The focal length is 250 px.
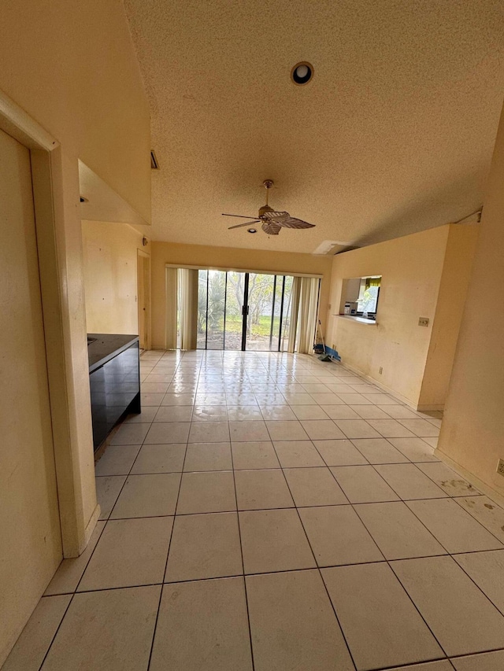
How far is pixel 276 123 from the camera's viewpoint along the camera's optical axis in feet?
7.83

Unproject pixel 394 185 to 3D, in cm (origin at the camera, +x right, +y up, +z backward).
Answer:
(180, 190, -313)

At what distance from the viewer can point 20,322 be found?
0.91 meters

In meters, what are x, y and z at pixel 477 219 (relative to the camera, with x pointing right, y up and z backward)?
(2.83, 1.46, -3.11)

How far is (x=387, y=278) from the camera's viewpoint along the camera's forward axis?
3846 millimetres

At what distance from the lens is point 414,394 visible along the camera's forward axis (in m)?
3.24

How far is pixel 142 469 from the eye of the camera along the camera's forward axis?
1.89m

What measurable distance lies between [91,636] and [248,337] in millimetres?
5591

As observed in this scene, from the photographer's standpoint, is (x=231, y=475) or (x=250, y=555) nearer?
(x=250, y=555)

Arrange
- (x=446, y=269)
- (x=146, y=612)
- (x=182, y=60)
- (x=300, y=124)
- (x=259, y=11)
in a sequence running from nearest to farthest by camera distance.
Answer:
(x=146, y=612) → (x=259, y=11) → (x=182, y=60) → (x=300, y=124) → (x=446, y=269)

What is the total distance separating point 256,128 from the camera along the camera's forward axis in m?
2.45

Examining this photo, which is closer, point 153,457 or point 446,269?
point 153,457

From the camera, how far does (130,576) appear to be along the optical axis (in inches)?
46.3

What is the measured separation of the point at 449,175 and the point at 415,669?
393 centimetres

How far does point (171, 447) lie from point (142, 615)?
1.17m

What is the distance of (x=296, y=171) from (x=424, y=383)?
3.08 m

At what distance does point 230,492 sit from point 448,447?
1.90 m

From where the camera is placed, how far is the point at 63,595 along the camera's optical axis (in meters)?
1.09

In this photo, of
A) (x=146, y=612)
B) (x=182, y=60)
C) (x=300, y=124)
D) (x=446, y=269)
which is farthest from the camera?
(x=446, y=269)

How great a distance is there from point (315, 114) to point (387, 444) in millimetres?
3157

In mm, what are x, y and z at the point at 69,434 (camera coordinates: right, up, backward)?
(-837, -455, -1137)

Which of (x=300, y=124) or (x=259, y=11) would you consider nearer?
(x=259, y=11)

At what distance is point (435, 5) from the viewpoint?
1480mm
